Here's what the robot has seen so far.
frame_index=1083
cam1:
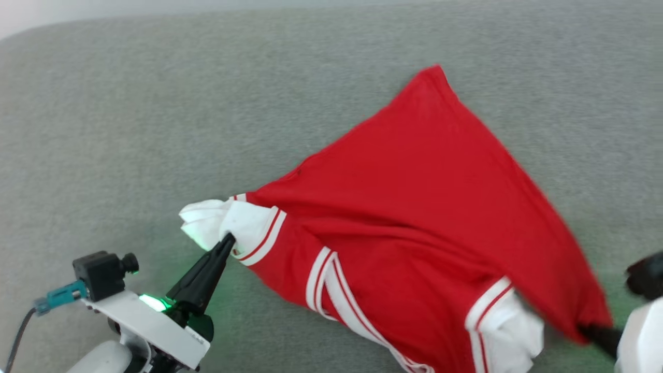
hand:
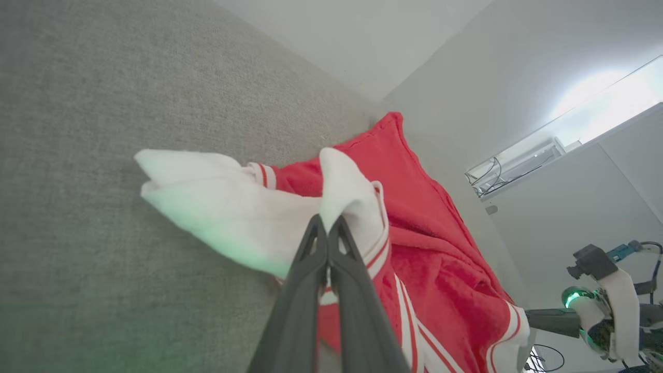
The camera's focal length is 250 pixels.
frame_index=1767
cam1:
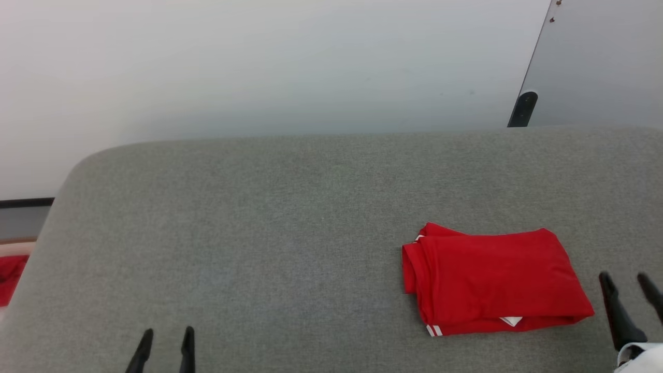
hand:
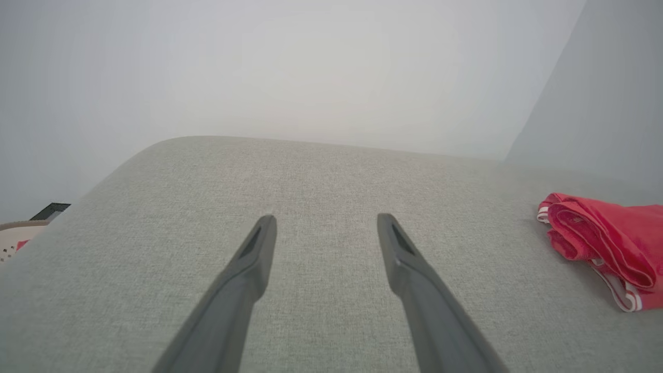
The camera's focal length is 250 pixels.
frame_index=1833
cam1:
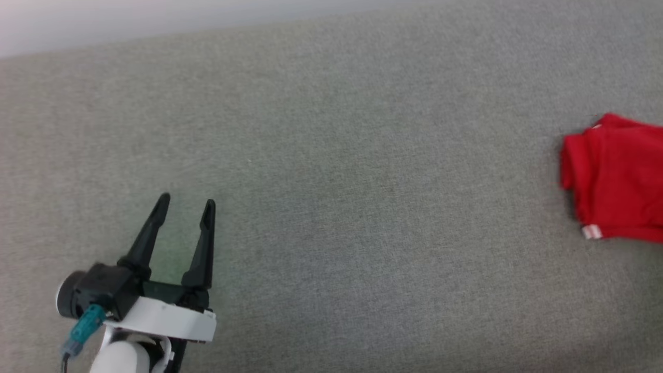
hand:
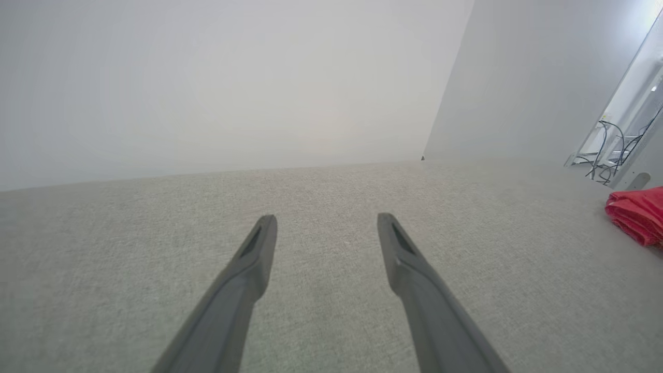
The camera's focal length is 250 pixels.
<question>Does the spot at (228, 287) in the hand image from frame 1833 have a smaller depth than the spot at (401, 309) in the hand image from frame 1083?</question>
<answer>Yes.</answer>
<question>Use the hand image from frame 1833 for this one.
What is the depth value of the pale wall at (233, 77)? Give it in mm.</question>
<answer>About 448 millimetres.</answer>
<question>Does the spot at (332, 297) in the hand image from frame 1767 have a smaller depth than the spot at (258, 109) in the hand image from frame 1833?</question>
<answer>Yes.</answer>
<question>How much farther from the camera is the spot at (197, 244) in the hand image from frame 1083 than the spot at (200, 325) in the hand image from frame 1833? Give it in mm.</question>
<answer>60 millimetres.</answer>
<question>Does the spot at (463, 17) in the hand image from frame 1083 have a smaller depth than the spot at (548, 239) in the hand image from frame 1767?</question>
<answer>No.</answer>
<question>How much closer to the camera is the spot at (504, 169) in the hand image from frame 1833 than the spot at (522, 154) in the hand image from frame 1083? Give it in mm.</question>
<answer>990 millimetres.</answer>
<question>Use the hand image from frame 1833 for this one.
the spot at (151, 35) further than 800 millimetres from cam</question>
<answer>No.</answer>
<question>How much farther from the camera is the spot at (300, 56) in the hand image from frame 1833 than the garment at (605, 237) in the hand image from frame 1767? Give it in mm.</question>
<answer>222 millimetres.</answer>
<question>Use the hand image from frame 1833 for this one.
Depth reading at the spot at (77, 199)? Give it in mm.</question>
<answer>About 243 millimetres.</answer>
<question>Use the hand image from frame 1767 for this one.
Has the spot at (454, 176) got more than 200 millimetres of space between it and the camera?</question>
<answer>Yes.</answer>
